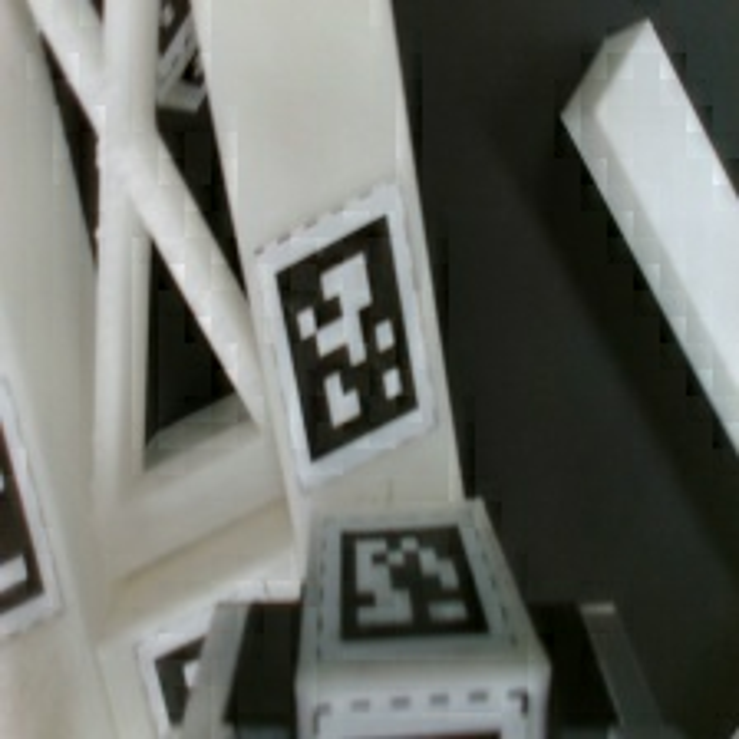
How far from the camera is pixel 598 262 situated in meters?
0.18

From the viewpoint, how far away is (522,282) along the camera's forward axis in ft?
0.61

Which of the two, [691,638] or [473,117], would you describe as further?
[691,638]

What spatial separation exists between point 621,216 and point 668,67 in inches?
1.25

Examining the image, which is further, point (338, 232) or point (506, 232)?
point (506, 232)

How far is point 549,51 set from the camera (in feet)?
0.58

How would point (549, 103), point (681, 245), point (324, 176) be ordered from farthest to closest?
point (549, 103) → point (681, 245) → point (324, 176)

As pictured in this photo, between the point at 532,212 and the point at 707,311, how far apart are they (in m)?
0.06

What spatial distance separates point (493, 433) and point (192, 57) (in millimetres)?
125

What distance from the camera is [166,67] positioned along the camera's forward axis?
15.3 cm

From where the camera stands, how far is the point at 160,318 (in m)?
0.19

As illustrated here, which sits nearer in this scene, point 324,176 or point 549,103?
point 324,176

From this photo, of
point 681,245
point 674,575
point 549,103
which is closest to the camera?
point 681,245

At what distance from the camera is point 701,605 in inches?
7.87

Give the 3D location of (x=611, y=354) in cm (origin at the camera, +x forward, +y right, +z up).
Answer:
(18.8, 8.5, 0.2)

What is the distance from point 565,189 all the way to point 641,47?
40 millimetres

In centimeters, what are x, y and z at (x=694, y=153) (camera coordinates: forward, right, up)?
(14.9, 9.1, 3.4)

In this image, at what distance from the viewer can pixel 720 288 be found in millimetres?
153

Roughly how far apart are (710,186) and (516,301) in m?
0.06

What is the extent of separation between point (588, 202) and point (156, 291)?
15.5 cm

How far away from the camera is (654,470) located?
7.61 inches

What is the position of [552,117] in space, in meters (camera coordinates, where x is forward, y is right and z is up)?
(0.179, 0.061, 0.047)

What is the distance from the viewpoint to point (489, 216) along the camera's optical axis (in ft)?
0.60
